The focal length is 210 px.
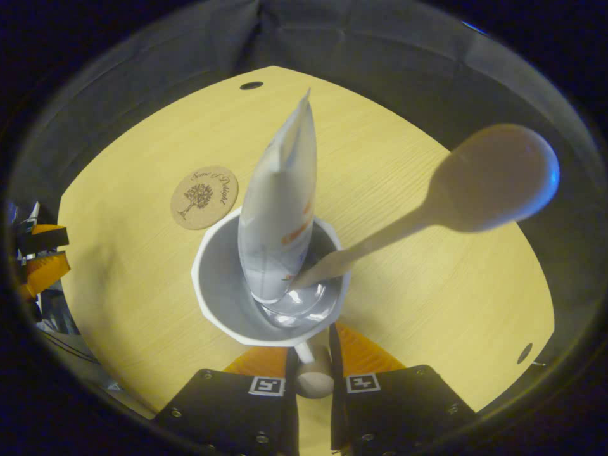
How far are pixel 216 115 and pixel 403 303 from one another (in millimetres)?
440

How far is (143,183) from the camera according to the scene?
0.817 ft

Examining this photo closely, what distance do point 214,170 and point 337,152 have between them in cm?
16.7

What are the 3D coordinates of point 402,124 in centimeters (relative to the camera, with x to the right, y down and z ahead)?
(17.0, -20.8, 28.2)

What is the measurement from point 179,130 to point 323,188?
0.315 m

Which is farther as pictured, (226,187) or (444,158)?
(444,158)

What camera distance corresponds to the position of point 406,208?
0.715 ft

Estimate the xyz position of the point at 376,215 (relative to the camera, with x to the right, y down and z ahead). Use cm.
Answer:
(8.0, -1.6, 21.5)

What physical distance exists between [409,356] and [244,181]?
29.6cm

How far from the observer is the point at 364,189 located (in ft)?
0.749

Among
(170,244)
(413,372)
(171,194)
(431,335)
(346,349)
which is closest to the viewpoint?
(413,372)

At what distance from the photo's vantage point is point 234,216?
0.106 m

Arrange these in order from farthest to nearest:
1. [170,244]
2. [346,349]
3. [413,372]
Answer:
[170,244] → [346,349] → [413,372]

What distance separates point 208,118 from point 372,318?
43.6cm

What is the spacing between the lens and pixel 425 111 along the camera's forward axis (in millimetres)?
277

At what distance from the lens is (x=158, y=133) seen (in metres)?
0.300

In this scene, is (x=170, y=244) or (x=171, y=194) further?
(x=171, y=194)

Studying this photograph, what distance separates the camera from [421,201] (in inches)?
8.74

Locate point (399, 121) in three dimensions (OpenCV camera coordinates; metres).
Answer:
(0.167, -0.218, 0.286)

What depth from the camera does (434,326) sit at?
16.1cm

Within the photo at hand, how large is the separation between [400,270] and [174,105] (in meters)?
0.619

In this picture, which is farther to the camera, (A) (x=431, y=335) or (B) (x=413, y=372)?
(A) (x=431, y=335)

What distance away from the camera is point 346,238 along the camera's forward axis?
206 millimetres
